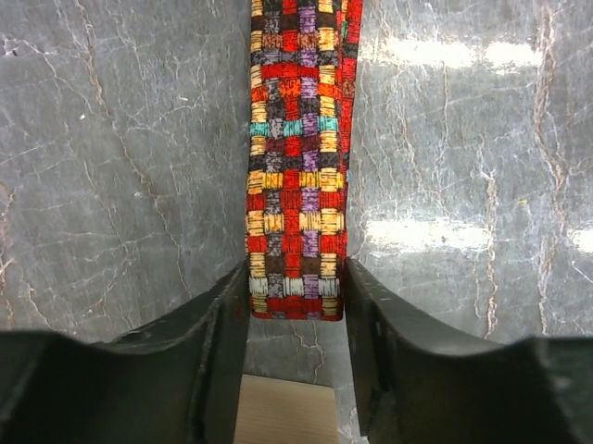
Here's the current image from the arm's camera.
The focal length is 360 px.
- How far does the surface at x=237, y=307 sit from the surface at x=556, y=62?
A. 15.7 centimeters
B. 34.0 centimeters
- A
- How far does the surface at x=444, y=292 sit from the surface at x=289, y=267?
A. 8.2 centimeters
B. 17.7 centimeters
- A
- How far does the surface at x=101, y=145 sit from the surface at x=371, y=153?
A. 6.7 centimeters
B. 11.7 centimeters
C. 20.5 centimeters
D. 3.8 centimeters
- B
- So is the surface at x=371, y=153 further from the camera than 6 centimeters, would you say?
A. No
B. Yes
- B
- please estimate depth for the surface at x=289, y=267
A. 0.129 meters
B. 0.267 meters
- A
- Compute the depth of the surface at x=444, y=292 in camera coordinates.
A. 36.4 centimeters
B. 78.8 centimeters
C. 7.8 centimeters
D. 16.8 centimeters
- D
